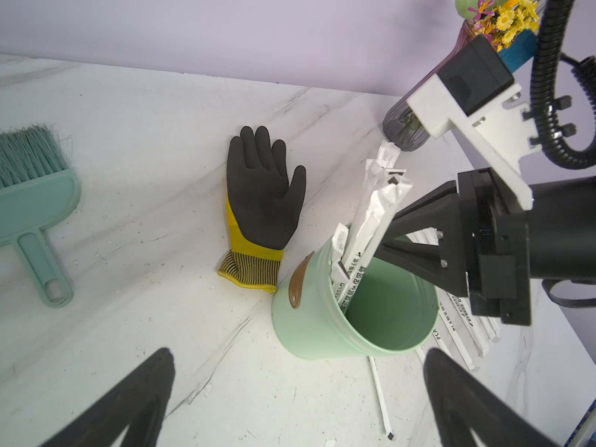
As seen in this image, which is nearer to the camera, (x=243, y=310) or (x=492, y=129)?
(x=492, y=129)

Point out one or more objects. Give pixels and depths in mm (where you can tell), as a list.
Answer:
- pale mint-green storage container (309, 321)
- teal hand brush (8, 208): 255 mm

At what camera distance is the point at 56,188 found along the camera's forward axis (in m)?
0.28

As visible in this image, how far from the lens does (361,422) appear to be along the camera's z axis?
0.983ft

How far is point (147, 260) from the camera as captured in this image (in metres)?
0.29

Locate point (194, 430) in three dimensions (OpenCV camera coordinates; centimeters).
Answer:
(-9.9, 18.5, 24.4)

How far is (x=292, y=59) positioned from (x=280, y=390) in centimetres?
51.7

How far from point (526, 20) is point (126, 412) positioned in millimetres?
586

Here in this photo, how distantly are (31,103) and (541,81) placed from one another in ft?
1.59

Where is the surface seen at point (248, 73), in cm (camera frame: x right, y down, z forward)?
(-9.5, -27.0, 48.3)

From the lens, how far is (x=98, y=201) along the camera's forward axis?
29.4 centimetres

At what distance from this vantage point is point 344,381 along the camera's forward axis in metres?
0.31

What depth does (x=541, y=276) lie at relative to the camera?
0.15m

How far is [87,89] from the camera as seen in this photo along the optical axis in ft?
1.13

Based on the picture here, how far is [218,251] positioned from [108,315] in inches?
4.81

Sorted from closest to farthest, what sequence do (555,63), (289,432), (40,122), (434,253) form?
(555,63) < (434,253) < (289,432) < (40,122)

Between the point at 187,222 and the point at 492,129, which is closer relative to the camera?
the point at 492,129

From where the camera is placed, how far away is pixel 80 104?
0.33 m
